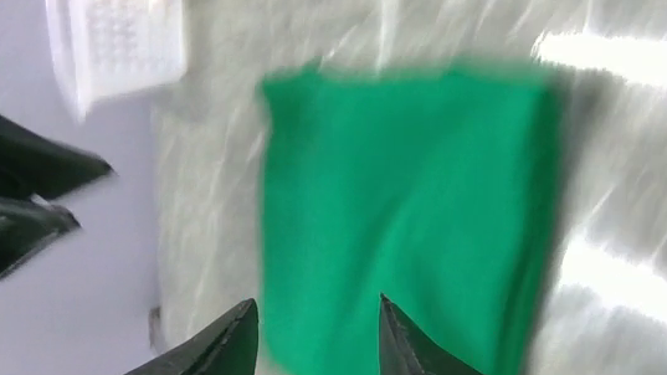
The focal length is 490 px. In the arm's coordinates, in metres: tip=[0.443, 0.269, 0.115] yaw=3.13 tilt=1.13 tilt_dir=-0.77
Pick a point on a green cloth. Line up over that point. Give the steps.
Green cloth: at (411, 180)
Spot straight below the gripper: (489, 277)
Error right in the picture ≈ -0.043 m
Error up in the picture ≈ 0.035 m
Picture right, in the arm's axes = (cos(yaw), sin(yaw)) = (cos(3.13), sin(3.13)) = (-1.000, 0.012)
Picture up, in the arm's axes = (-sin(yaw), cos(yaw)) = (-0.012, -1.000)
Move = error right × picture right + error up × picture up = -0.043 × (-1.000, 0.012) + 0.035 × (-0.012, -1.000) = (0.043, -0.036) m
Goal = tip + move = (0.443, 0.269) + (0.043, -0.036) = (0.486, 0.233) m
Length of the move = √(0.043² + (-0.036)²) = 0.056 m
Lined up already (within 0.02 m)? 0.056 ≥ 0.02, so no
